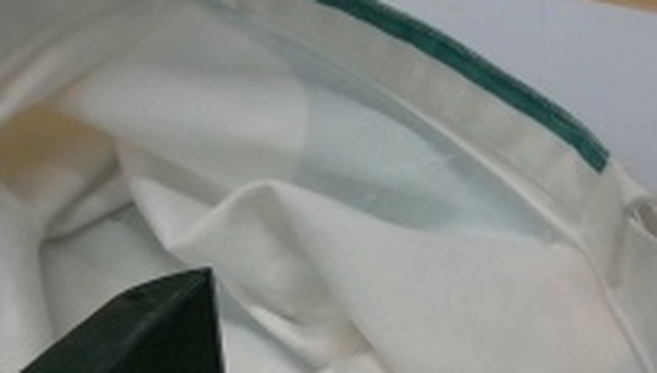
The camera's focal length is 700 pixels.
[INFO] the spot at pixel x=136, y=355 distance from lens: 8 cm
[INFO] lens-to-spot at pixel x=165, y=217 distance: 29 cm
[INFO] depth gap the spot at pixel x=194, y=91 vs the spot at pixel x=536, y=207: 6 cm
